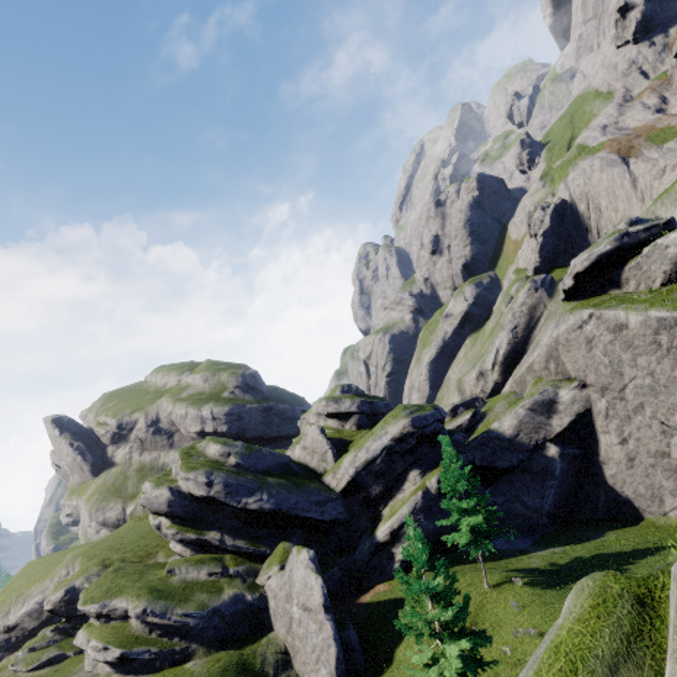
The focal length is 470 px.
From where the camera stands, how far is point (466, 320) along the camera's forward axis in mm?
76541

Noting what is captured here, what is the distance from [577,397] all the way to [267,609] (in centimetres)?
3174

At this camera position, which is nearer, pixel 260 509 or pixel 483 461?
pixel 260 509

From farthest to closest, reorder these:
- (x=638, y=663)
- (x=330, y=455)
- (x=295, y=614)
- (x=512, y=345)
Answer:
(x=512, y=345) > (x=330, y=455) > (x=295, y=614) > (x=638, y=663)

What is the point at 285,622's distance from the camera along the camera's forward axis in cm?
3286

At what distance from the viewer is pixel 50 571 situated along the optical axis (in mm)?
46125

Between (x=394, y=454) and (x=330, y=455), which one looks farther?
(x=330, y=455)

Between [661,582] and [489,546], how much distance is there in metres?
28.3

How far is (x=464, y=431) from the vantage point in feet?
152

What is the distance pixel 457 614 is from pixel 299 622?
15686 mm

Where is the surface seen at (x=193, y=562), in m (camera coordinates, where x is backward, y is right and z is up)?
(-37.39, -12.30, -18.99)

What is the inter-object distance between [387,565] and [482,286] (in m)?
51.4

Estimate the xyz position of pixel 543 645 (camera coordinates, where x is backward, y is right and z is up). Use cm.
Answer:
(-534, 240, -363)

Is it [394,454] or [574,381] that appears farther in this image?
[574,381]

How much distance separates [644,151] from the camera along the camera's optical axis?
62.6 meters

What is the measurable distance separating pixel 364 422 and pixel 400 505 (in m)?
12.7

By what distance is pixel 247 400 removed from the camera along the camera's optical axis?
6695 cm

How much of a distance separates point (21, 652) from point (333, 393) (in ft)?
123

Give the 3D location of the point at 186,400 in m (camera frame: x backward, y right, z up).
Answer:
(-67.05, -22.56, -9.38)

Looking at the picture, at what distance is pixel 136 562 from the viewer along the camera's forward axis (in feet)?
138

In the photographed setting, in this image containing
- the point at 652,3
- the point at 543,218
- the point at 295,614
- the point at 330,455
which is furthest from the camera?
the point at 652,3

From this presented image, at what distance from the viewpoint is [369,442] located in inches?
1579

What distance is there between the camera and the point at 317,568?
107 feet
